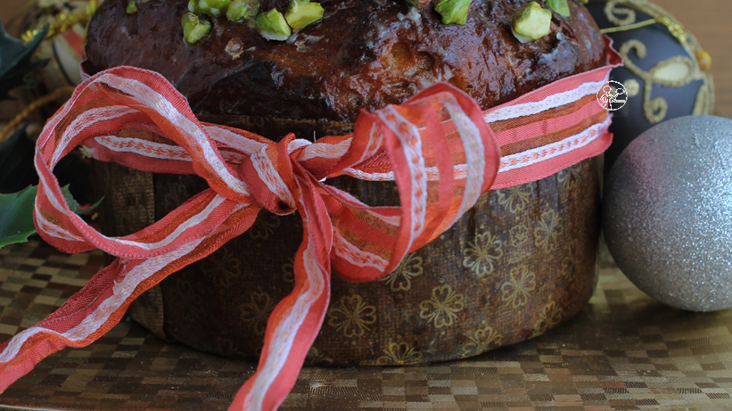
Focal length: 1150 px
the panettone camera range - 0.347 m
farther item, the glazed panettone top vs the black and gold ornament - the black and gold ornament
depth reading for the spot at (514, 331) - 0.384 m
